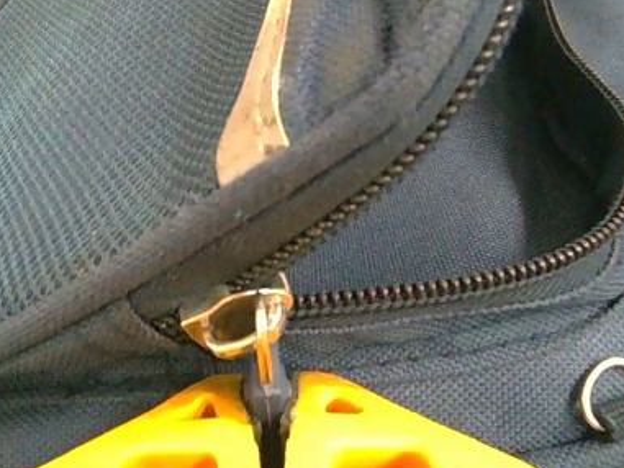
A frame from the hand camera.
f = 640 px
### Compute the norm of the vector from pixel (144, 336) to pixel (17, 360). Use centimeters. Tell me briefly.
Pixel (144, 336) and pixel (17, 360) sit about 2.2 cm from each other.

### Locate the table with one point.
I'd need a view that shows the table, and this one doesn't.

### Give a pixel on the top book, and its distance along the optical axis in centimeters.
I can't tell, because I don't see any top book.

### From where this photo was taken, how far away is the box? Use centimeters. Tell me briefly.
This photo doesn't show any box.

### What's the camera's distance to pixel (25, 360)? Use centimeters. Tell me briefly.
The distance from the camera to pixel (25, 360) is 9.5 cm.

